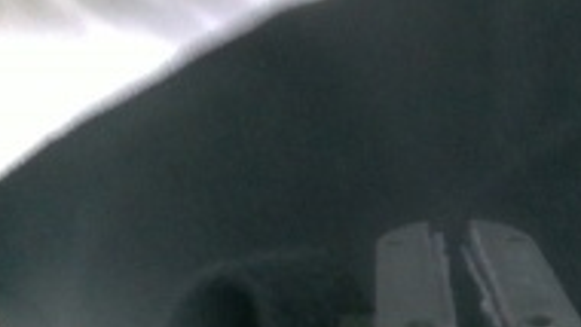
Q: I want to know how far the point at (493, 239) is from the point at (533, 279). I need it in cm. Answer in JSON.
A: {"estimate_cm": 1.8}
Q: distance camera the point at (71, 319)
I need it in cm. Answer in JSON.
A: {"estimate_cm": 16.2}
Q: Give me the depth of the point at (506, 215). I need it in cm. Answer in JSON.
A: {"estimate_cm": 16.6}
